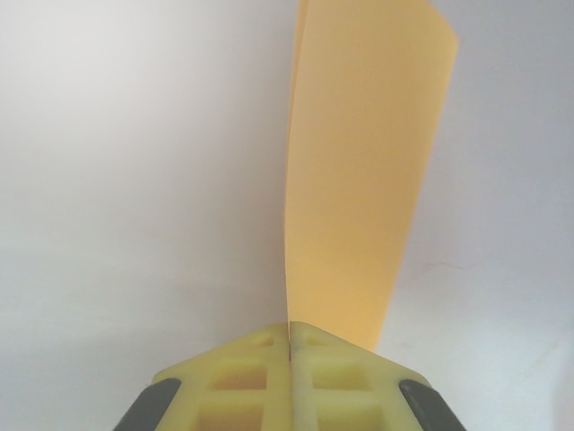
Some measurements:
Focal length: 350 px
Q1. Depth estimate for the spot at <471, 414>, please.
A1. 19.2 centimeters

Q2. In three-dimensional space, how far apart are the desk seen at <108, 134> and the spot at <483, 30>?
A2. 15.9 centimeters

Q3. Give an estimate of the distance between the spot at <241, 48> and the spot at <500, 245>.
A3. 15.4 centimeters

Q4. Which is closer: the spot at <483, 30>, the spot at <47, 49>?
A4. the spot at <47, 49>

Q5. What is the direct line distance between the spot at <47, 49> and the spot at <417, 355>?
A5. 19.6 centimeters

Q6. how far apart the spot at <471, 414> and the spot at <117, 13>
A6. 24.8 centimeters

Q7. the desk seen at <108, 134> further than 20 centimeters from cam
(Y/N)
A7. N

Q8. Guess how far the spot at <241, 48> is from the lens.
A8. 12.5 centimeters

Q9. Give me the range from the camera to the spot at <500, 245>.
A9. 17.6 centimeters

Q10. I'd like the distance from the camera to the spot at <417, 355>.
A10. 17.3 centimeters

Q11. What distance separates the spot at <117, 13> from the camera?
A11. 11.2 centimeters

